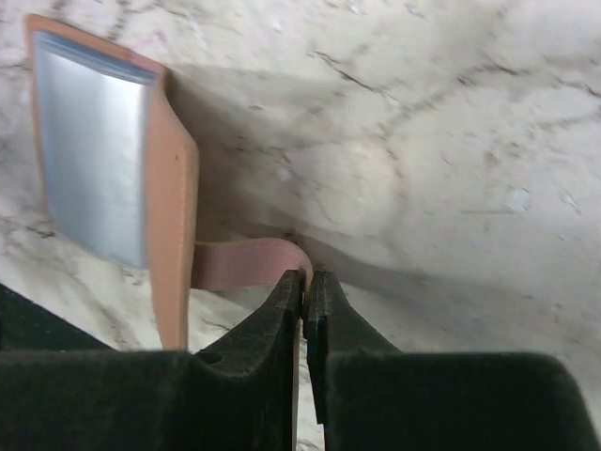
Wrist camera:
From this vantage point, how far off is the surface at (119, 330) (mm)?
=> 264
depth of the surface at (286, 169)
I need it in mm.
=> 158
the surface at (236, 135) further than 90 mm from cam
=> Yes.
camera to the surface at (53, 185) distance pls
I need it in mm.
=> 217
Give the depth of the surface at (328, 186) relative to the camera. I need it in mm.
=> 151
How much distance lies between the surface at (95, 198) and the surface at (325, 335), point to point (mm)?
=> 164
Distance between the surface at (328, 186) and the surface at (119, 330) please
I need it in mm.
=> 187
